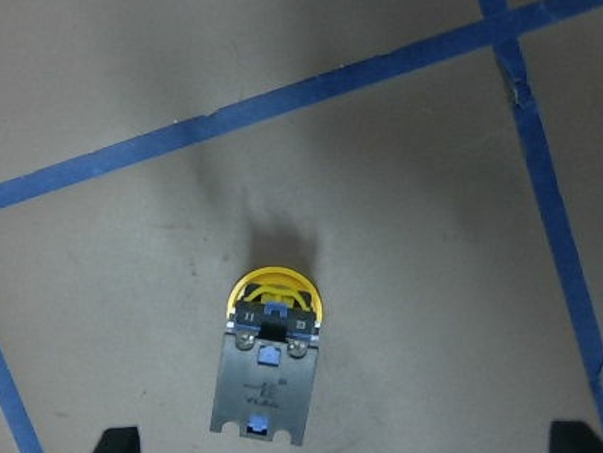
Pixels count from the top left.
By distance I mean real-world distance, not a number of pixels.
Query: What is the Euclidean distance between the point at x=283, y=156 and the point at x=571, y=42?
Result: 0.118 m
Query: If you measured from the camera, how much farther would the point at x=310, y=434 be than the point at x=571, y=42?
Result: 0.041 m
Query: What's the spatial distance between the point at x=387, y=93 and the point at x=385, y=338?
Result: 0.101 m
Query: For this image, determine the depth of the point at x=349, y=129.
Result: 0.263 m
Query: Report the point-to-point distance between the point at x=310, y=434 and the point at x=579, y=277.
Result: 0.130 m
Query: Range to the point at x=385, y=338?
Result: 0.283 m
Query: What is the distance between the camera and the point at x=283, y=156?
Result: 0.266 m
